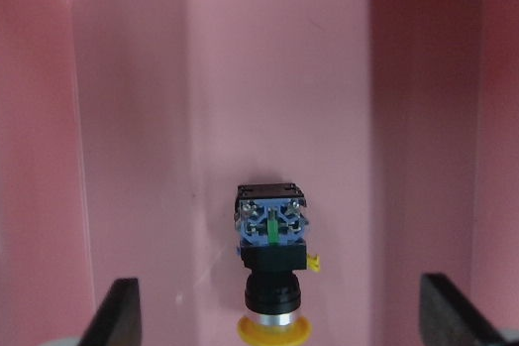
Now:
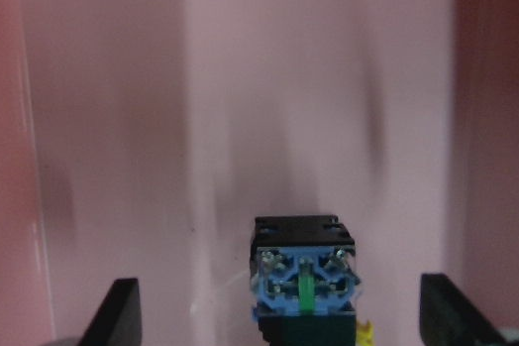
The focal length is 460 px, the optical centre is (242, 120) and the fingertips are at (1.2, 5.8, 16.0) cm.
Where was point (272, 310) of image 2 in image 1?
[250, 243]
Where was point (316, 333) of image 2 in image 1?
[280, 258]
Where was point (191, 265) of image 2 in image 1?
[193, 220]
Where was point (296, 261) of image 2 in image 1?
[266, 209]
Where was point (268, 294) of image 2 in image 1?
[247, 233]
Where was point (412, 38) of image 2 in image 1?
[342, 60]
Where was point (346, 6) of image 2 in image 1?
[297, 39]
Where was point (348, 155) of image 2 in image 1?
[301, 142]
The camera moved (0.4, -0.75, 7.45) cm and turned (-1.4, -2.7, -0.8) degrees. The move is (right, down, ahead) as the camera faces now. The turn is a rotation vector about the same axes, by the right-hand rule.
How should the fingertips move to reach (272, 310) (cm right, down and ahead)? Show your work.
Same point in image 1: (250, 243)
Lens distortion: small
Corrected for the turn = (250, 243) rotated by (1.4, 2.7, 0.8) degrees = (270, 231)
Parallax in y = 231 - 310 = -79 px
Pixels from centre = 231 - 120 = 111 px
Depth = (focal length * move down - pixels from centre * move ahead) / parallax = (460 * (-0.75) - 111 * 7.45) / (-79) = (-345 - 826.95) / (-79) = -1171.95 / (-79) = 14.8 cm
Right of the camera = (x - centre x) * depth / focal length = (272 - 242) * 14.8 / 460 = 1.0 cm
Down from the camera = (y - centre y) * depth / focal length = (310 - 120) * 14.8 / 460 = 6.1 cm
From the fingertips = (right, down, depth) - fingertips = (1.0, 6.1, 14.8) - (1.2, 5.8, 16.0) = (-0.2, 0.3, -1.2) cm
If I closed now, would that point be between the fingertips? yes
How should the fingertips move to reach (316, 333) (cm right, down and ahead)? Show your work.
Same point in image 1: (280, 258)
Lens distortion: small
Corrected for the turn = (280, 258) rotated by (1.4, 2.7, 0.8) degrees = (300, 247)
Parallax in y = 247 - 333 = -86 px
Pixels from centre = 247 - 120 = 127 px
Depth = (focal length * move down - pixels from centre * move ahead) / parallax = (460 * (-0.75) - 127 * 7.45) / (-86) = (-345 - 946.15) / (-86) = -1291.15 / (-86) = 15.0 cm
Right of the camera = (x - centre x) * depth / focal length = (316 - 242) * 15.0 / 460 = 2.4 cm
Down from the camera = (y - centre y) * depth / focal length = (333 - 120) * 15.0 / 460 = 6.9 cm
From the fingertips = (right, down, depth) - fingertips = (2.4, 6.9, 15.0) - (1.2, 5.8, 16.0) = (1.2, 1.1, -1.0) cm
If I closed now, would that point be between the fingertips? maybe
